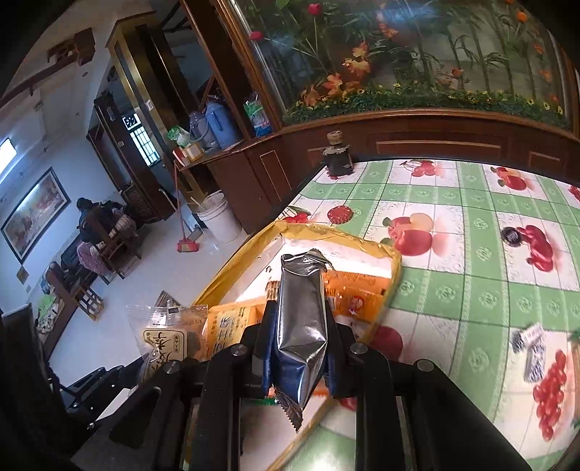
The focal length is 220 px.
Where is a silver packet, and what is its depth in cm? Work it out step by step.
Location: (301, 339)
Edge pixels: (274, 337), (327, 341)
Span in the image = sqrt((327 - 274)^2 + (341 - 337)^2) = 53 px
Actual span ≈ 2.1 cm
Depth = focal length * actual span / span in the image = 220 * 2.1 / 53 = 8.7 cm
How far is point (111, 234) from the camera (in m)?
2.151
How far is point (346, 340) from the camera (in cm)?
8.6
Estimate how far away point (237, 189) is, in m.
1.507
